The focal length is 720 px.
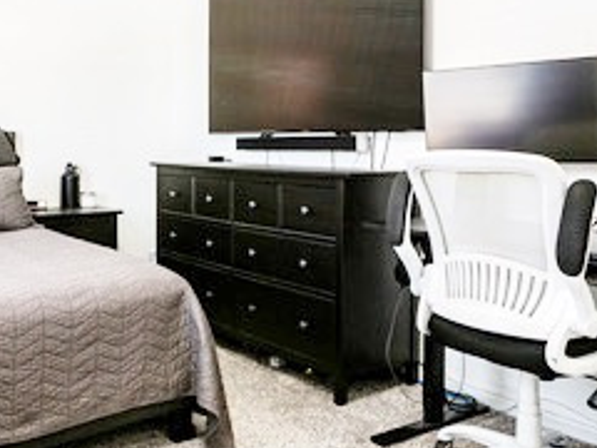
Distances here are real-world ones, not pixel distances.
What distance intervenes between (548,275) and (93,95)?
132 inches

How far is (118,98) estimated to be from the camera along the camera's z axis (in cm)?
466

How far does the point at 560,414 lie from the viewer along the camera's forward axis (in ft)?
9.62

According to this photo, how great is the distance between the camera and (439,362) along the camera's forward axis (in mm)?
2846

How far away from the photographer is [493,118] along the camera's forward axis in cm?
276

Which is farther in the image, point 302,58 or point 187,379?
point 302,58

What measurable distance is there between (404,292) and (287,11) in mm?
1578

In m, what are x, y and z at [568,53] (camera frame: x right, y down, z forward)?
(0.97, -0.63, 2.81)

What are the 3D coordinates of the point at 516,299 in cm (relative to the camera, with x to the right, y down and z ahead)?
(60, 21, 214)

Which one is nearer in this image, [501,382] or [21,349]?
[21,349]

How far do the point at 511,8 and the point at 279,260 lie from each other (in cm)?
141

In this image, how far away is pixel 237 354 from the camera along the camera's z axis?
371 centimetres

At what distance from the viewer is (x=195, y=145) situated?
4.73 m

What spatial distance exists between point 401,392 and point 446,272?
1145mm

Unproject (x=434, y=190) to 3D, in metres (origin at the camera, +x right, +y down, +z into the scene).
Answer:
(0.39, -0.10, 2.23)

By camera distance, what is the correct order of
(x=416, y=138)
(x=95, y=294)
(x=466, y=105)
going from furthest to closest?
1. (x=416, y=138)
2. (x=466, y=105)
3. (x=95, y=294)

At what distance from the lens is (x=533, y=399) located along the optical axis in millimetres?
2316

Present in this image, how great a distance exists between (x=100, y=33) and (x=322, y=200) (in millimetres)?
2301

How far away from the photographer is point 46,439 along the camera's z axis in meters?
2.20

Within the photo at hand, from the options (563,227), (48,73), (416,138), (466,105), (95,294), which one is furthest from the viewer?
(48,73)

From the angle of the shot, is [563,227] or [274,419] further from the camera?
[274,419]

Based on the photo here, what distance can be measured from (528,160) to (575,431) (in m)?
1.45

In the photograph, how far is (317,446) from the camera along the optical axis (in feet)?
8.68
